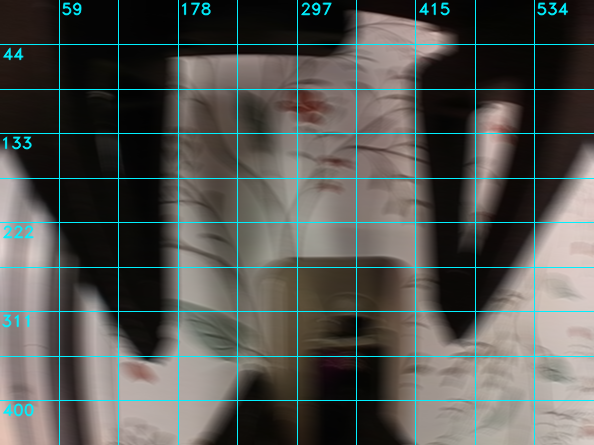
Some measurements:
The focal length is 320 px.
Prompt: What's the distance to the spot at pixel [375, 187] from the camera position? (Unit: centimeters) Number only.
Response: 12.0

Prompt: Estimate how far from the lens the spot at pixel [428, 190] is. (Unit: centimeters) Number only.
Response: 8.3

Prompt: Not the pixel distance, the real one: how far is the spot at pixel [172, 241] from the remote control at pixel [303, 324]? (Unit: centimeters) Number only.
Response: 5.4

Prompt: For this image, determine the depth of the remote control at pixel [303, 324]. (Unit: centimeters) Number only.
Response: 8.5

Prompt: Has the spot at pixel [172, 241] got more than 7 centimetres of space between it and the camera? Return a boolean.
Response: True

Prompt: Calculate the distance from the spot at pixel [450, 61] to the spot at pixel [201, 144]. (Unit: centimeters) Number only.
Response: 8.9

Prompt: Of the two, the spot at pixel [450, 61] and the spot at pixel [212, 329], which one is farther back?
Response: spot at pixel [212, 329]

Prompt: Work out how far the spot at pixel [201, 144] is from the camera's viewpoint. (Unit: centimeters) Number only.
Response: 11.4

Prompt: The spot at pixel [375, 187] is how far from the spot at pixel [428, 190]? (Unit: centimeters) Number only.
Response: 3.8

